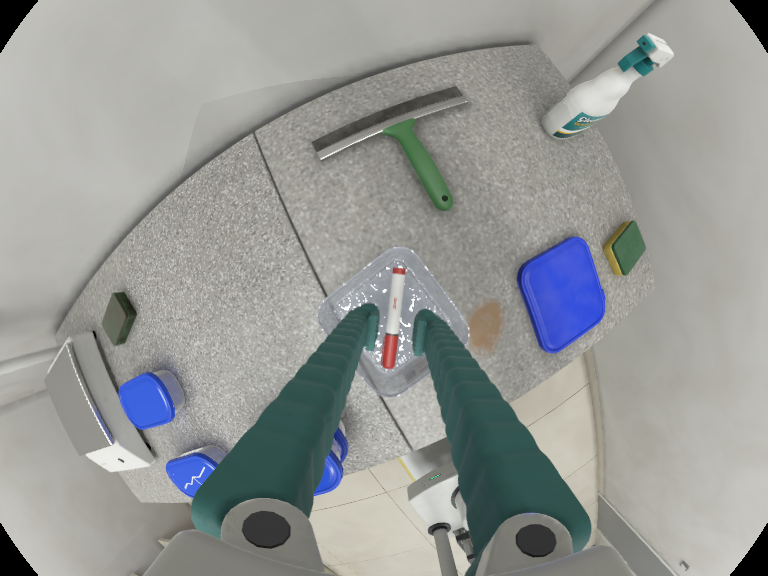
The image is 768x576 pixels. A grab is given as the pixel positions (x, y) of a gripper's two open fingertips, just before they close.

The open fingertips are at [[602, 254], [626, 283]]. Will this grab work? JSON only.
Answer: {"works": false, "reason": "slips"}

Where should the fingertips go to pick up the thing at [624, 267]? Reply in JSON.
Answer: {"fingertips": [[603, 240], [616, 280]]}

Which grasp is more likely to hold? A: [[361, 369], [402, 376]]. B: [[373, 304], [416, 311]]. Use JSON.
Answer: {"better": "B", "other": "misses"}

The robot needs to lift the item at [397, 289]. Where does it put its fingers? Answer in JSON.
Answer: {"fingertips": [[379, 316], [407, 319]]}

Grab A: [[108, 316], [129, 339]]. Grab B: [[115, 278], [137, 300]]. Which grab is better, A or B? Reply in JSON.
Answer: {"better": "A", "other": "slips"}

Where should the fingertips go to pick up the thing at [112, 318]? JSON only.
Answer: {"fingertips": [[119, 287], [139, 318]]}

